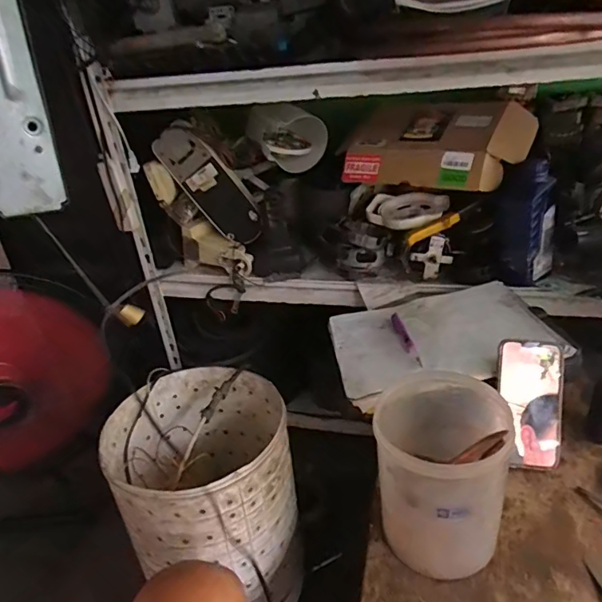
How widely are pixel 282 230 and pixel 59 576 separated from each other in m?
0.936

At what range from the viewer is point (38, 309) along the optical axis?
87.2 centimetres

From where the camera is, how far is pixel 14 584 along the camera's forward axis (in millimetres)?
1068

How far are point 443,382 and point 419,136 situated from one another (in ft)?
1.726

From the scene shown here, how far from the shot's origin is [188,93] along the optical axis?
0.806 meters

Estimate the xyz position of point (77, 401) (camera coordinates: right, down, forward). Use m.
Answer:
(-0.460, 0.206, 1.007)

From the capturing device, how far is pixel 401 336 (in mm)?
759

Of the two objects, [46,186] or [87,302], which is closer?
[46,186]

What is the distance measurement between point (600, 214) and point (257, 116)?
67.6 centimetres

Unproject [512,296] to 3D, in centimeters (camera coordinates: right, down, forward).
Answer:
(34.6, -0.7, 79.8)

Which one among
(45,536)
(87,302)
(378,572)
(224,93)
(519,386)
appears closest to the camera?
(378,572)

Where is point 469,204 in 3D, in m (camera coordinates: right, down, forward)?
(0.315, -0.180, 0.916)

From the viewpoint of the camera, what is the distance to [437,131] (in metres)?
0.909

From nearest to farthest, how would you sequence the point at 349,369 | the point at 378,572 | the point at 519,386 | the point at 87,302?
the point at 378,572, the point at 519,386, the point at 349,369, the point at 87,302

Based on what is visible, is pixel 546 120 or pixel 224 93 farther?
pixel 546 120

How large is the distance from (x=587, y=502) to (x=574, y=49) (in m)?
0.595

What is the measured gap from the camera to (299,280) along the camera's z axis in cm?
97.5

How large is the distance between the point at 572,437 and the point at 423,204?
1.614ft

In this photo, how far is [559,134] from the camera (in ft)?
3.160

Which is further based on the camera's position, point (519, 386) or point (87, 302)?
point (87, 302)

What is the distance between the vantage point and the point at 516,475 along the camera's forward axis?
0.625m

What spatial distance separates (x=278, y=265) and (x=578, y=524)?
67.7 centimetres

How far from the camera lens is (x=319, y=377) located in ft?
3.648
